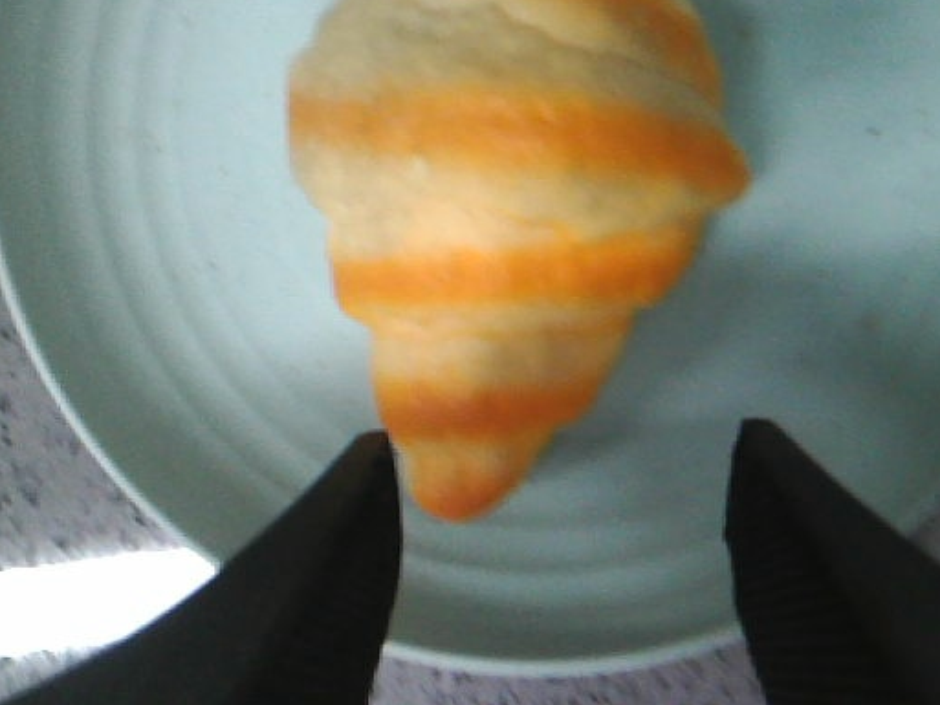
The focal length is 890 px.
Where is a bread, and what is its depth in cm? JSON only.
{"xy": [515, 178], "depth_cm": 14.2}
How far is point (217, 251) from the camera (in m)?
0.183
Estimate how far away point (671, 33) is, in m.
0.166
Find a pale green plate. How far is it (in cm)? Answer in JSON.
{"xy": [898, 195], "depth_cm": 19.1}
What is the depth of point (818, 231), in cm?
19.1
